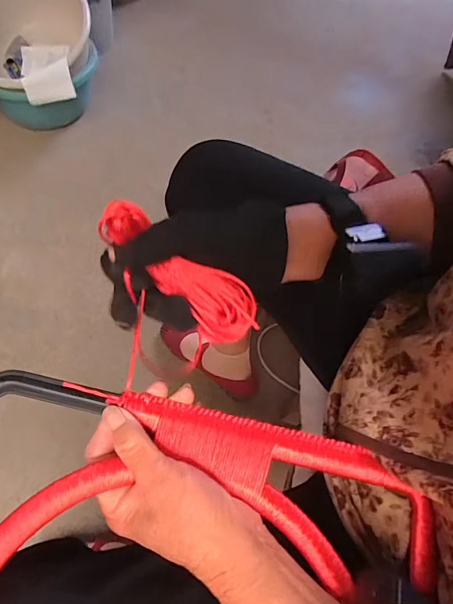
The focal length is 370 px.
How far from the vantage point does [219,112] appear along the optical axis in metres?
1.214

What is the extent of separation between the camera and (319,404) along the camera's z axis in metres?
0.464

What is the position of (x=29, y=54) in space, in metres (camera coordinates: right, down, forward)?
(-0.562, -0.696, 1.014)

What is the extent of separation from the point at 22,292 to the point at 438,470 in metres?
0.876

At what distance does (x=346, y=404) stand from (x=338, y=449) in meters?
0.038

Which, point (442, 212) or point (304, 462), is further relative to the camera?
point (442, 212)

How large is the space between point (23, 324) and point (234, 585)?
2.604 ft

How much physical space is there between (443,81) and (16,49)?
4.351 ft

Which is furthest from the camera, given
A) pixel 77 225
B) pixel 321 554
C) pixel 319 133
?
pixel 319 133

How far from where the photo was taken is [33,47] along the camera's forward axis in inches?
39.90

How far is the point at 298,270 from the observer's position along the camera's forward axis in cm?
32.1

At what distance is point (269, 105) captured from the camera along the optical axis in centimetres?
124.2

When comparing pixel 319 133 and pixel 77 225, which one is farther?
pixel 319 133

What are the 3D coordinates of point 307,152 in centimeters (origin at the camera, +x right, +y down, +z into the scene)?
(25.6, -50.0, 134.1)

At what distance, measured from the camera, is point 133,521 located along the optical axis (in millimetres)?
220

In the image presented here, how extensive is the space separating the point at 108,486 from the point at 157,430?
4.7 centimetres

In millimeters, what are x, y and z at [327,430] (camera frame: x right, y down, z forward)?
(83, 111, 331)

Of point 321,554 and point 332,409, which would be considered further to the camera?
point 332,409

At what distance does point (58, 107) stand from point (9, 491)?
936 millimetres

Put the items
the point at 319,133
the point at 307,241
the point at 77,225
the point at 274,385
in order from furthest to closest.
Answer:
the point at 319,133
the point at 77,225
the point at 274,385
the point at 307,241

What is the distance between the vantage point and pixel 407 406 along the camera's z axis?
28.3 centimetres

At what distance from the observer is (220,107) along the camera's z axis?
3.962ft

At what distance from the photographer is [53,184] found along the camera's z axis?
96.8cm
